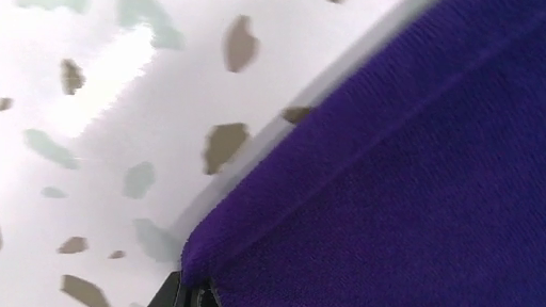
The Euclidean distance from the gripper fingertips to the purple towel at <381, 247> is 0.07 m.
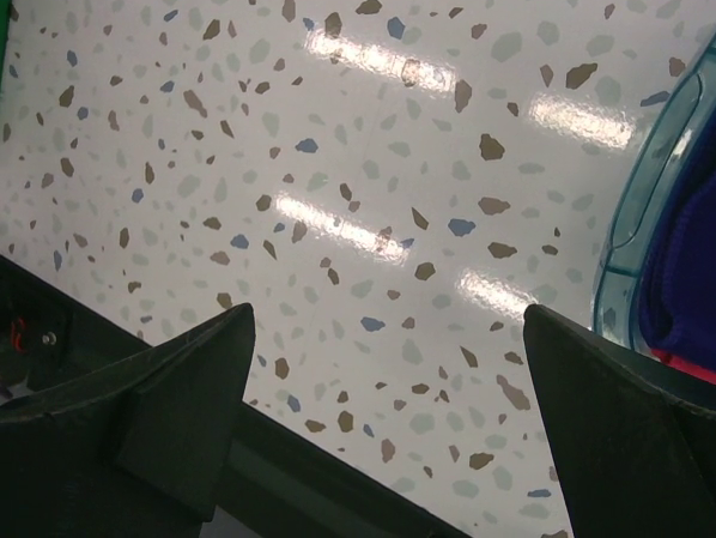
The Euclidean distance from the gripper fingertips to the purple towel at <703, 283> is 0.20 m.
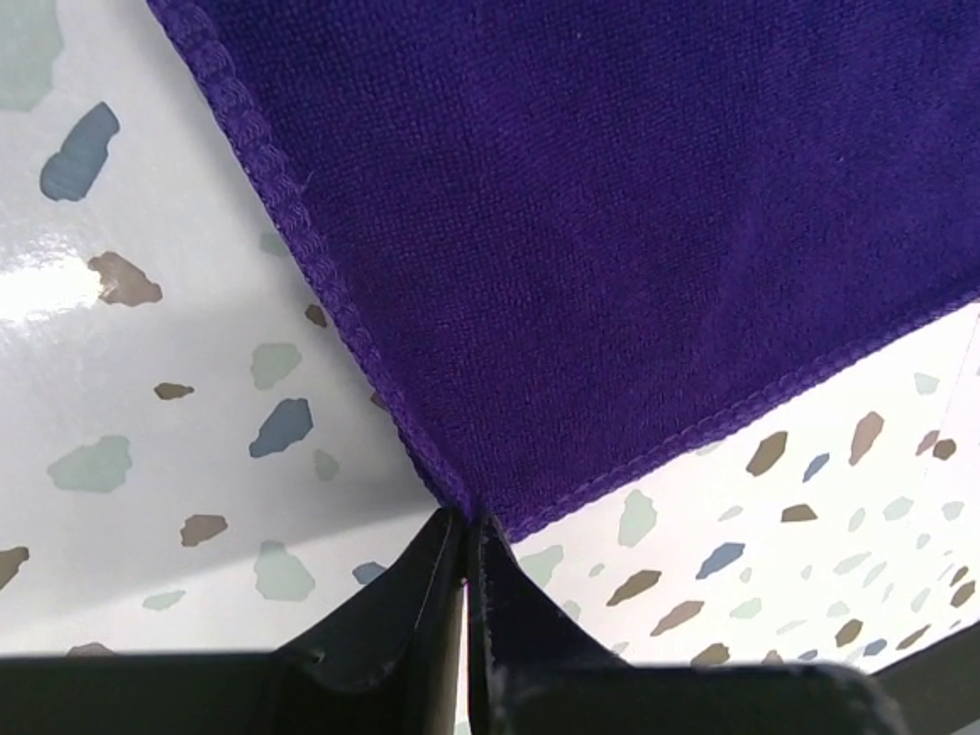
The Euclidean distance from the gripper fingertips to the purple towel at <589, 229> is 0.07 m.
